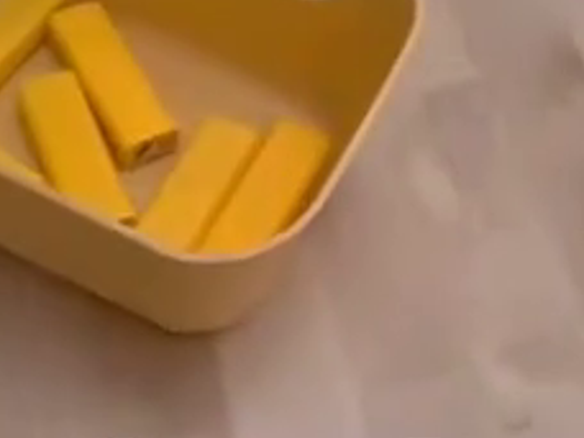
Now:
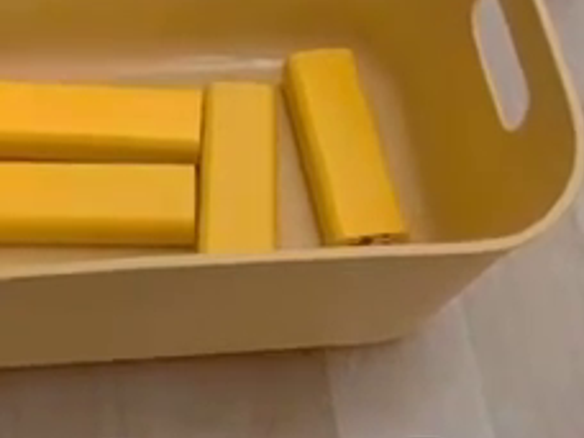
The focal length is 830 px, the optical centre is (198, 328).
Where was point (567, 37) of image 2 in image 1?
hidden
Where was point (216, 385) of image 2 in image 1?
[116, 348]
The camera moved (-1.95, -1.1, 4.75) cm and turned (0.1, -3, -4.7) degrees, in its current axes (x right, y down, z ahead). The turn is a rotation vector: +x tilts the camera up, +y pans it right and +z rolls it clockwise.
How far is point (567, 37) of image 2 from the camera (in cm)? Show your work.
In image 1: hidden, so can't triangulate
Estimated depth ≈ 30.9 cm
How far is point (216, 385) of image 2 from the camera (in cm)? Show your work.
In image 1: (116, 348)
Lens distortion: small
Corrected for the turn = (116, 348) rotated by (-0.1, 3, 4.7) degrees = (158, 344)
Shift in x = 158 − 216 = -58 px
Pixels from centre = 158 − 198 = -40 px
Depth = (focal length × move right − pixels from centre × move ahead) / shift = (830 × (-1.95) − (-40) × 4.75) / (-58) = (-1618.5 − (-190)) / (-58) = -1428.5 / (-58) = 24.6 cm
